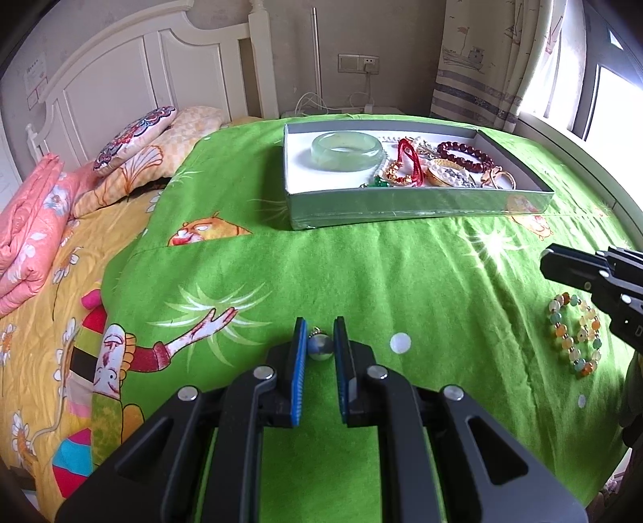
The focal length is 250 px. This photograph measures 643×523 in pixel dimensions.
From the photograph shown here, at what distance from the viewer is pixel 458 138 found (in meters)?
0.291

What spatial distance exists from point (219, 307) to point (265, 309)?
31 millimetres

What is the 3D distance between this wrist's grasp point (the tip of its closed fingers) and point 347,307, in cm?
2.2

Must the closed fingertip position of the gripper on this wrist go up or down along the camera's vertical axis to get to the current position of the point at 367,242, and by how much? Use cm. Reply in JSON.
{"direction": "up", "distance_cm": 5.1}

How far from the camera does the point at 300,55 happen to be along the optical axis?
72.2 cm

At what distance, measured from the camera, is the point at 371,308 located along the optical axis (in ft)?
0.461

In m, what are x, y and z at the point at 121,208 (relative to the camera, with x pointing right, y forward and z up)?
(-0.599, 0.554, 0.171)

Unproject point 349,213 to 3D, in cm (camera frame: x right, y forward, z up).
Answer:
(2.1, 17.3, 3.6)

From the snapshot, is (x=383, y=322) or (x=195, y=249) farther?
(x=195, y=249)

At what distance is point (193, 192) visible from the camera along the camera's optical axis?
23.5 centimetres

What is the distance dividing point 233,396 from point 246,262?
0.364 feet

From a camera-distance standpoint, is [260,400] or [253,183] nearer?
[260,400]

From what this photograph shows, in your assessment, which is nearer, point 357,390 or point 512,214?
point 357,390

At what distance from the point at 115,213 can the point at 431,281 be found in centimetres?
80.9

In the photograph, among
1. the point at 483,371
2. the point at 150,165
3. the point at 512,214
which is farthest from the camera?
the point at 150,165

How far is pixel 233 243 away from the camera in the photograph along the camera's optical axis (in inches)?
6.98

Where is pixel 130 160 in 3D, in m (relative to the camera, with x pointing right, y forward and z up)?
(-0.598, 0.555, 0.327)

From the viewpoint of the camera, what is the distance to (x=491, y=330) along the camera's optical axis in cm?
12.3

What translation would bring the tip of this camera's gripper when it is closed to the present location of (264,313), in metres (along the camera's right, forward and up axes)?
(-0.033, 0.011, 0.006)

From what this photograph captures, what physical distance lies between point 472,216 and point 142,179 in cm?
78.2

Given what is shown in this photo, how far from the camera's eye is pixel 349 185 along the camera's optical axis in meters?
0.218

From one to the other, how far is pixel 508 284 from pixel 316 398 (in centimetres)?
15.4

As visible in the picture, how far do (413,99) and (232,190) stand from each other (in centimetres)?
108.3

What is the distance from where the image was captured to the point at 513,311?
0.424 ft

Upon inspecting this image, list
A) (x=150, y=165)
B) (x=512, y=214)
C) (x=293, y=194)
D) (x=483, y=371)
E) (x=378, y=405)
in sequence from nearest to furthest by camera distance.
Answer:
(x=378, y=405), (x=483, y=371), (x=293, y=194), (x=512, y=214), (x=150, y=165)

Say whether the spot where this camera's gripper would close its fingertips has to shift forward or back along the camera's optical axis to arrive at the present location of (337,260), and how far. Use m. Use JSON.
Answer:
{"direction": "forward", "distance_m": 0.034}

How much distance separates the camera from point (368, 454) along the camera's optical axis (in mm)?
89
